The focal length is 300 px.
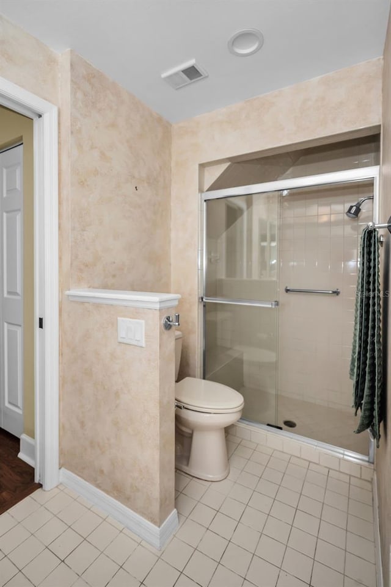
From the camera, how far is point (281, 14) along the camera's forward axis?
139 centimetres

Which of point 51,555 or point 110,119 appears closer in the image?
point 51,555

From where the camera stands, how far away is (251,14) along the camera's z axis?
1387 millimetres

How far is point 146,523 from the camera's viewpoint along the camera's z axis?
4.55 feet

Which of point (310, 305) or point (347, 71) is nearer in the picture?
point (347, 71)

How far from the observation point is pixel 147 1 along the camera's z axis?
1321 mm

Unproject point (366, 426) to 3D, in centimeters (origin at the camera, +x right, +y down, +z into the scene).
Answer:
(73, 57, 129)

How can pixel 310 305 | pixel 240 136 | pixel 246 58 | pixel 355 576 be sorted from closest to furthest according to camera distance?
pixel 355 576 → pixel 246 58 → pixel 240 136 → pixel 310 305

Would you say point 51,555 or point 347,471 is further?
point 347,471

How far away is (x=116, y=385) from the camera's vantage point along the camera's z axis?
4.80 feet

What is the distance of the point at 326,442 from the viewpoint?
202 cm

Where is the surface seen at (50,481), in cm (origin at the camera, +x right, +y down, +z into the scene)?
(-80, 104, 167)

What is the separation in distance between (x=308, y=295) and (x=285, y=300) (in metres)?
0.20

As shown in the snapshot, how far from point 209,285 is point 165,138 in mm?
1187

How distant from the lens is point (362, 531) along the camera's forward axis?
1436 millimetres

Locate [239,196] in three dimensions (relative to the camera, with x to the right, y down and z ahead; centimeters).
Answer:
(33, -72, 222)

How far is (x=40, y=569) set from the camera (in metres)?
1.23

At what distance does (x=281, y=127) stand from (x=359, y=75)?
18.4 inches

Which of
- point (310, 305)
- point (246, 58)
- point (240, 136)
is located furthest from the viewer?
point (310, 305)

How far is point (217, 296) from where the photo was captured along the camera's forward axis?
2.36 metres

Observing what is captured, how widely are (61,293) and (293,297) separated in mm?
1888

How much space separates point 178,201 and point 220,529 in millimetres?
2100

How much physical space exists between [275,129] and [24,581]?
2.61m
